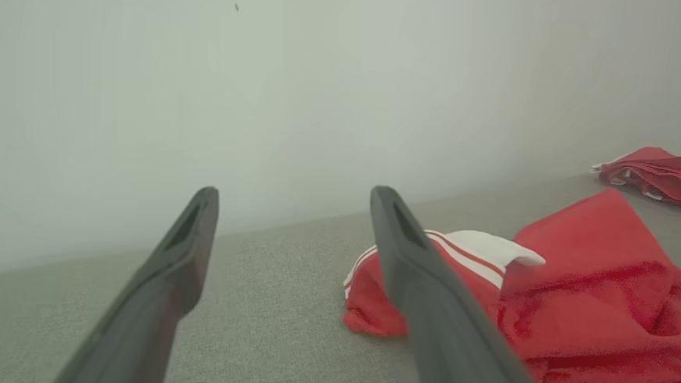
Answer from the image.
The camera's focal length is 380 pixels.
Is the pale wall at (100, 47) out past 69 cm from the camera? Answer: No
